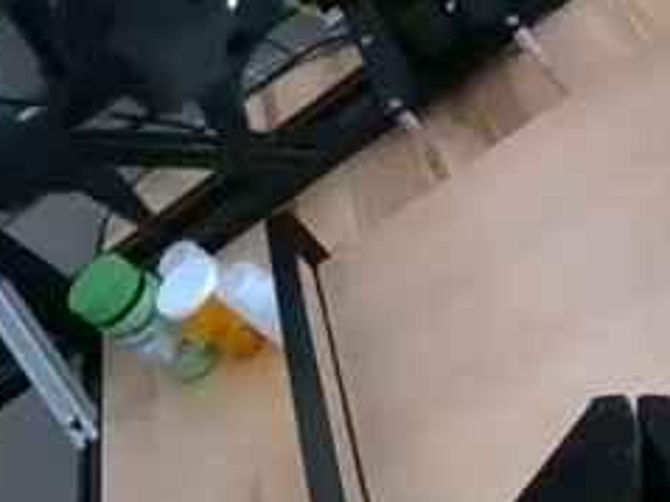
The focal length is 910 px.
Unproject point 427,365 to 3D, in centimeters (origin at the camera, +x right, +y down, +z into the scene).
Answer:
(3.4, 4.2, 33.0)

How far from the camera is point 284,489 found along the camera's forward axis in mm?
556

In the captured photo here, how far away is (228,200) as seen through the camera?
77.2cm

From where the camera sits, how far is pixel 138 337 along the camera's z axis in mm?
651

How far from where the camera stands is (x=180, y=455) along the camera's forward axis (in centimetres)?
63.9

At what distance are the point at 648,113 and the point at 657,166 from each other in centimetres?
3.0

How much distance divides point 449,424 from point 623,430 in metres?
0.223

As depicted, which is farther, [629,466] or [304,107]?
[304,107]

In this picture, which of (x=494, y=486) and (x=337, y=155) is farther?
(x=337, y=155)

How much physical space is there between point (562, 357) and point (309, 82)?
573 millimetres

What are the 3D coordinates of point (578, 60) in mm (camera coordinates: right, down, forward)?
(170, -134, 621)

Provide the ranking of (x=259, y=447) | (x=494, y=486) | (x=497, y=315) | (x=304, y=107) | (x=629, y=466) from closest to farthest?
1. (x=629, y=466)
2. (x=494, y=486)
3. (x=497, y=315)
4. (x=259, y=447)
5. (x=304, y=107)

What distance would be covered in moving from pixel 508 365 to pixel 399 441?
1.83 inches

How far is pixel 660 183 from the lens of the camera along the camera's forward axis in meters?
0.309

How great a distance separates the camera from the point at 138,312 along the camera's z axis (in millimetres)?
640

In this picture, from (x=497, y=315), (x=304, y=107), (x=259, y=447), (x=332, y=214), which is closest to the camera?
(x=497, y=315)

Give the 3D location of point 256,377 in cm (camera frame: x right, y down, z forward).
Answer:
(-4.9, 8.5, 63.6)

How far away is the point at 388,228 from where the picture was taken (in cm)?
39.2

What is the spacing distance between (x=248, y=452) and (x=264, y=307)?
0.093 metres

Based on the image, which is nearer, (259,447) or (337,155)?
(259,447)

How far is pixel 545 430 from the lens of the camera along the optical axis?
280 mm

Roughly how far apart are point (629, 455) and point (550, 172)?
0.279 meters

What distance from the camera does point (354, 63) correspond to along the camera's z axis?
79.1 centimetres
